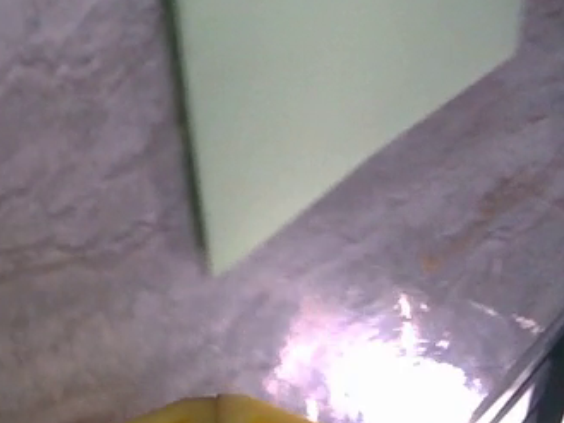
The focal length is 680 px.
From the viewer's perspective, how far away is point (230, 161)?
95 millimetres

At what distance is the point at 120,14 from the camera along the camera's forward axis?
0.07 m

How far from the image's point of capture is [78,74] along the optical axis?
0.07m

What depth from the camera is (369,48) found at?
0.11 meters

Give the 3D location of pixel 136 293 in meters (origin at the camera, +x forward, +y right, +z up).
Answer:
(0.090, -0.020, -0.011)

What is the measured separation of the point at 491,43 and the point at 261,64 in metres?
0.07

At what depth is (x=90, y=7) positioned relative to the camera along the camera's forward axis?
0.07 m

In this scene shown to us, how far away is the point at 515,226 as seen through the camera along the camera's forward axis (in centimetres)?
20.0

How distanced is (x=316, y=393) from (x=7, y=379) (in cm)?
7.6

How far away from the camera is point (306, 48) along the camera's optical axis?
0.10 metres

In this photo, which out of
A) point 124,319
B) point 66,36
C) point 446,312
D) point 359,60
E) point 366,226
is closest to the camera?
point 66,36

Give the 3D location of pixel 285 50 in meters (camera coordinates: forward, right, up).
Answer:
(0.096, 0.000, 0.023)

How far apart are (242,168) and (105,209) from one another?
2.4 centimetres

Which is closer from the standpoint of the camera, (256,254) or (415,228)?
(256,254)

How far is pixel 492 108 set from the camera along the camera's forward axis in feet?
0.52

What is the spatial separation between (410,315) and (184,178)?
91 mm

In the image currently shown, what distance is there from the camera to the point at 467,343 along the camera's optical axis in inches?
8.01

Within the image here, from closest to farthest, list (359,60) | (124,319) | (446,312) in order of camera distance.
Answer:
(124,319) < (359,60) < (446,312)

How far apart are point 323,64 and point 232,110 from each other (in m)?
0.02

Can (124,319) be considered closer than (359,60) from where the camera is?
Yes

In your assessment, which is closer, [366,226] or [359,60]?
[359,60]

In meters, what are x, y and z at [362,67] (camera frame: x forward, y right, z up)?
(0.112, 0.013, 0.024)

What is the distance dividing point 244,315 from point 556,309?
0.645 ft
